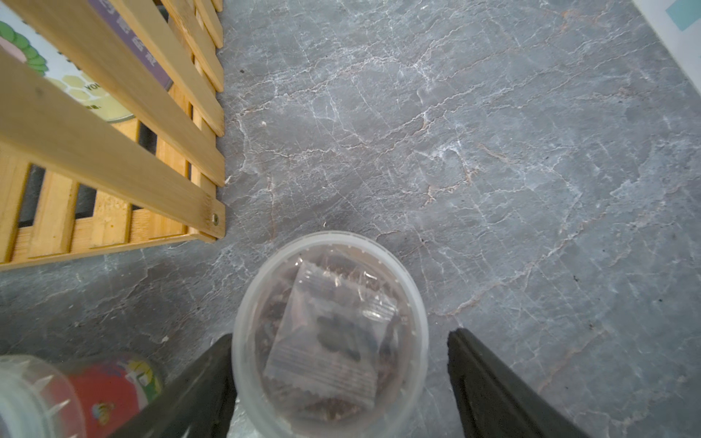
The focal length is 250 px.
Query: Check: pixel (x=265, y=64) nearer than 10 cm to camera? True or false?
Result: False.
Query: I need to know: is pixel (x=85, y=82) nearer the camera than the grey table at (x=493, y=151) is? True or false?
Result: True.
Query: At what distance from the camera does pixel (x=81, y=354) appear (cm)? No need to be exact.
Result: 14
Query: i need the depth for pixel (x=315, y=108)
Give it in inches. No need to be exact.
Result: 7
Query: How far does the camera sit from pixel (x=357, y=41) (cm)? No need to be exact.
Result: 21
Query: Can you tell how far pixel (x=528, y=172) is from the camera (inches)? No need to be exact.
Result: 7
